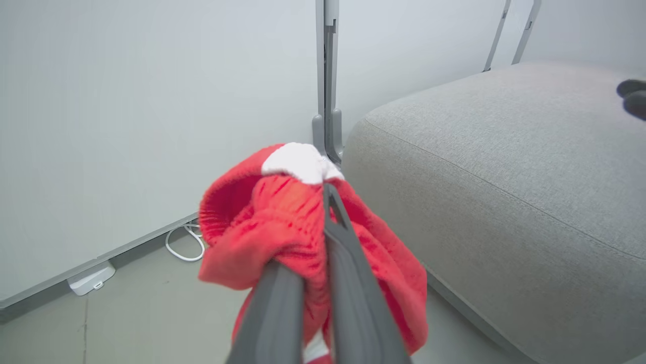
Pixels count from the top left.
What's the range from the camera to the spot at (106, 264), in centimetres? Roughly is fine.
60

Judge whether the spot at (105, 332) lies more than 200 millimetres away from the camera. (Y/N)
Y

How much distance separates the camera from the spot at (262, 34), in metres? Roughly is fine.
0.56

